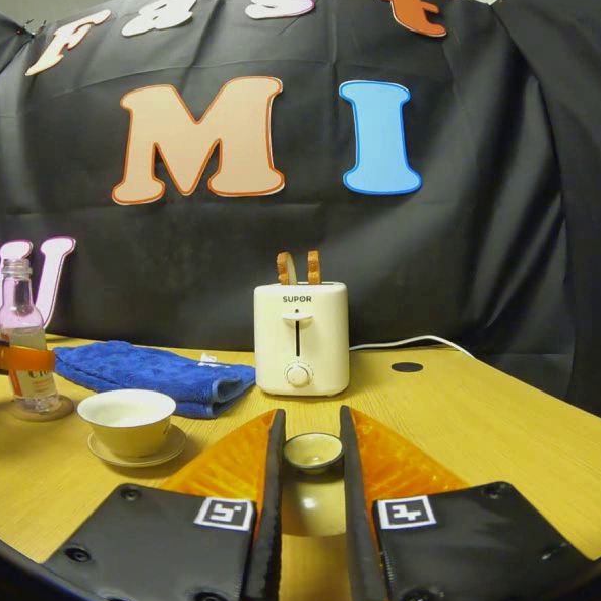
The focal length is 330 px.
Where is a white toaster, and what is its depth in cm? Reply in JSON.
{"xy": [299, 310], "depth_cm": 41.8}
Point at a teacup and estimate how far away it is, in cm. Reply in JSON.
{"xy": [127, 414], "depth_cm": 24.3}
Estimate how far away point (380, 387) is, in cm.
45.2
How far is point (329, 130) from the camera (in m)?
0.668
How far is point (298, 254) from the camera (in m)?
0.688
